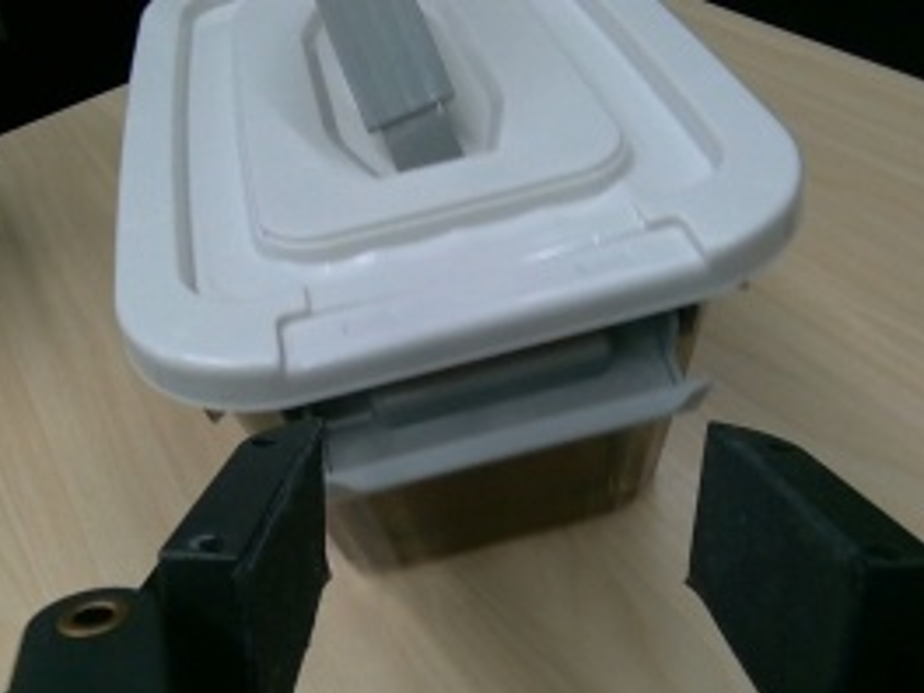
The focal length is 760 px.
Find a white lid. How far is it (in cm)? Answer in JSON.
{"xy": [330, 274], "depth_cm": 18.4}
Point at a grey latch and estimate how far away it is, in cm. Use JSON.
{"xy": [383, 85], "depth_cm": 20.9}
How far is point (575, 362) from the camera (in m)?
0.178
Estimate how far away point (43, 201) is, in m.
0.473
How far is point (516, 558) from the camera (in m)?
0.270
